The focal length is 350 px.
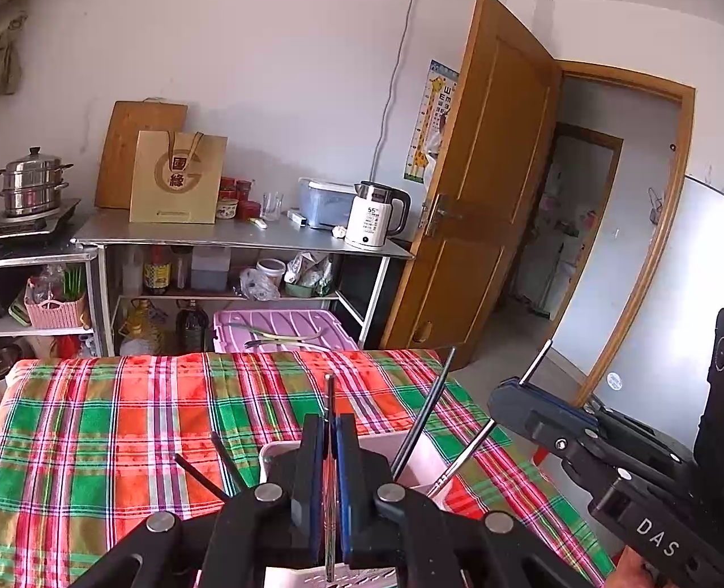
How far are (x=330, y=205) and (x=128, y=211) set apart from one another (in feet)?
2.617

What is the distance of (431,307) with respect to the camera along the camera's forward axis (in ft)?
5.329

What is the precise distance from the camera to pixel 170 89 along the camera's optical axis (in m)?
1.051

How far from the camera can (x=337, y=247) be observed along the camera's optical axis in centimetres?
122.6

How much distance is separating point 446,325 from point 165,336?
54.09 inches

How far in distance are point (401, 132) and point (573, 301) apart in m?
2.031

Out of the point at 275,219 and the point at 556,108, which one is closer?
the point at 275,219

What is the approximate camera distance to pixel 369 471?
0.085 m

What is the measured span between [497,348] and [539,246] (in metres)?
1.573

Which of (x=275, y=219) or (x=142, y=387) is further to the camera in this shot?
(x=275, y=219)

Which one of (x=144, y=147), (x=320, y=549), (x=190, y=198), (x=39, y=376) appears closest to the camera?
(x=320, y=549)

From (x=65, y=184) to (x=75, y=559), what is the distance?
1.149m

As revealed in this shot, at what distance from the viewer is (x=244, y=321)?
1.352m

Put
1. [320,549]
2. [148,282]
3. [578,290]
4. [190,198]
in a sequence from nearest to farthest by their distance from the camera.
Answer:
[320,549]
[190,198]
[148,282]
[578,290]

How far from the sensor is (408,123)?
5.259 feet

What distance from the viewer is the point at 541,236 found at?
11.143 ft

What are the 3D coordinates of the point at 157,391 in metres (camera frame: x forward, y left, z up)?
(0.404, 0.281, -0.129)

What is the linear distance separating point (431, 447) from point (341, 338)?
1.144 m

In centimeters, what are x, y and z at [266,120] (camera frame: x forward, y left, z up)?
(130.1, 38.3, 74.5)

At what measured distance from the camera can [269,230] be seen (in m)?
1.223

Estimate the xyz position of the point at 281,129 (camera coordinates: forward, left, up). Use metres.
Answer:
(1.349, 0.329, 0.716)

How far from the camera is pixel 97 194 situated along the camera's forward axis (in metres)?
1.026
